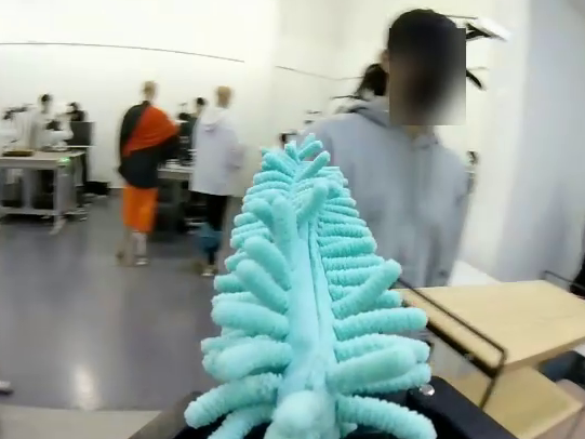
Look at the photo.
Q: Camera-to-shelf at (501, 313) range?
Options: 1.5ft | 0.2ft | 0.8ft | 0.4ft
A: 1.5ft
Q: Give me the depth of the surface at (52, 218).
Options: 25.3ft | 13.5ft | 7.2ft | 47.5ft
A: 13.5ft
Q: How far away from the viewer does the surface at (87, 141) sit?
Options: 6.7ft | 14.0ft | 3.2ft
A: 14.0ft
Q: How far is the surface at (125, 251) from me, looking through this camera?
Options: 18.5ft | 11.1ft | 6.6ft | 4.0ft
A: 11.1ft
